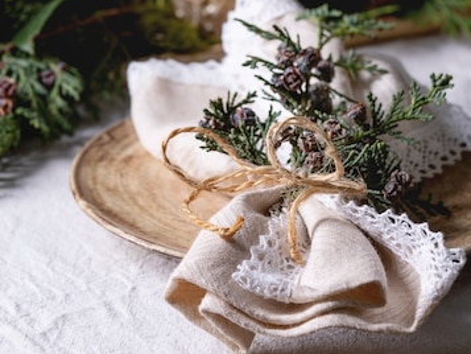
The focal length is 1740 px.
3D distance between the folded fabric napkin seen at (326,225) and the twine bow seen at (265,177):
4.4 centimetres.
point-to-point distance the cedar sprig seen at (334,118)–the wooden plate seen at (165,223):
9.2 centimetres.
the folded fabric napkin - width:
14.8 centimetres.
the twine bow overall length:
8.9 centimetres.
